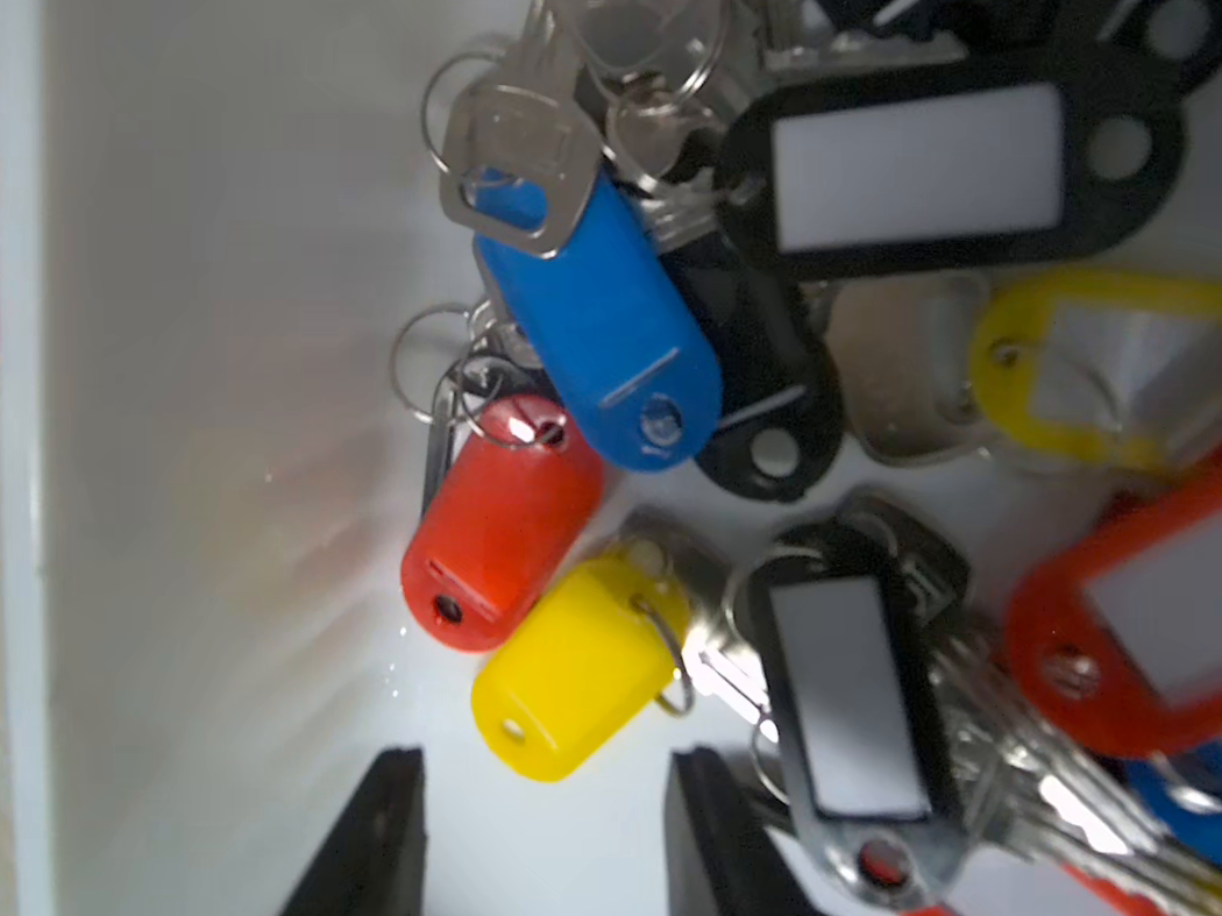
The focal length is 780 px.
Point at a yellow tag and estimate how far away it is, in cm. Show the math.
Location: (566, 664)
Edges: (498, 757), (668, 577)
Apparent size = sqrt((668 - 498)**2 + (757 - 577)**2) = 248 px
Actual size ~ 3.9 cm
Depth = focal length * actual size / apparent size = 780 * 3.9 / 248 = 12.3 cm
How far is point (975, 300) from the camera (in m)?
0.098
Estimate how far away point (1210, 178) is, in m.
0.087
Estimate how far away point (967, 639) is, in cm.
10.6
